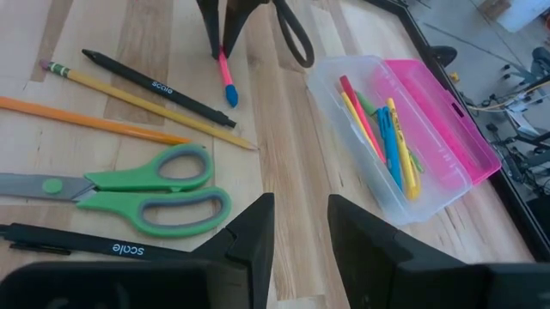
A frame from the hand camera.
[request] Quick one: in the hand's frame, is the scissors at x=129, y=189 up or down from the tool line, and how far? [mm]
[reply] It's 36 millimetres down.
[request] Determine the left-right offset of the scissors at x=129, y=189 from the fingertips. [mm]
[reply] It comes to 115 millimetres to the left.
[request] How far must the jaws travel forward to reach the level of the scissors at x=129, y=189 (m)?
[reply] 0.081 metres more.
